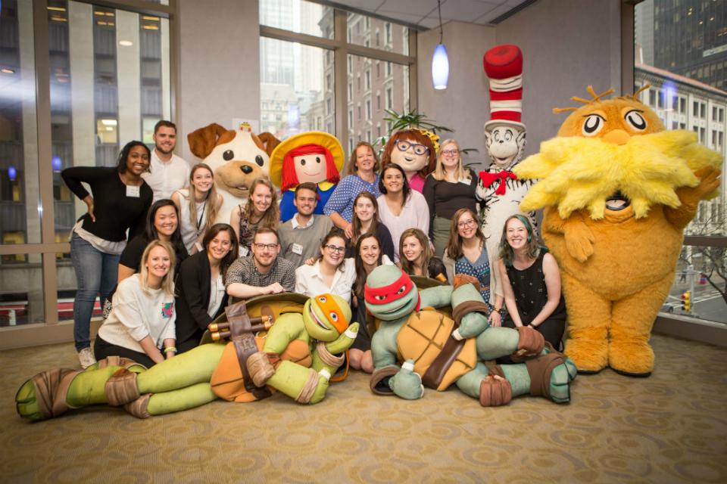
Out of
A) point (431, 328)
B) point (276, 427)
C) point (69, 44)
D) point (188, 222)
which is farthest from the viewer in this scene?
point (69, 44)

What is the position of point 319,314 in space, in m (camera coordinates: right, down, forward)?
(-0.22, 0.36, 2.51)

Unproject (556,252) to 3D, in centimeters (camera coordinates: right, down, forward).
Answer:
(116, 7, 303)

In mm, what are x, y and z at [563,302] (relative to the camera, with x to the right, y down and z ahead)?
(1182, 355, 2969)

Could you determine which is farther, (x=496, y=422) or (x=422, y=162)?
(x=422, y=162)

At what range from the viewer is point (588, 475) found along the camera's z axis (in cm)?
175

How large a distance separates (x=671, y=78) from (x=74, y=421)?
469cm

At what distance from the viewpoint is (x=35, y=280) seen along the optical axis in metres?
3.94

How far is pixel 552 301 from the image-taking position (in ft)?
9.56

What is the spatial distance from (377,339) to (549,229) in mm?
1267

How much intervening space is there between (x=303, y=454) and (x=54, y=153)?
334 cm

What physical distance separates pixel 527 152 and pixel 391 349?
317 centimetres

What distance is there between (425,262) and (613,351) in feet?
3.82

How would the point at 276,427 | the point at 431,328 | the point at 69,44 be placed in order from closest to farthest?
the point at 276,427 < the point at 431,328 < the point at 69,44

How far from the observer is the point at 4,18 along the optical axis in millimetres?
3787

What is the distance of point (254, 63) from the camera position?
4328mm

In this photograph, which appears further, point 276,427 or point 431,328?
point 431,328

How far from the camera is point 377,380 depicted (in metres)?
2.54

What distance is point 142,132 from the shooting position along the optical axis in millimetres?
4289

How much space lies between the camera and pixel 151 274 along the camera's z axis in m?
2.65

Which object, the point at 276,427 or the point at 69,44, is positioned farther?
the point at 69,44

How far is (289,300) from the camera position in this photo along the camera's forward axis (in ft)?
8.88

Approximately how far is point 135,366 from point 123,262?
27.4 inches
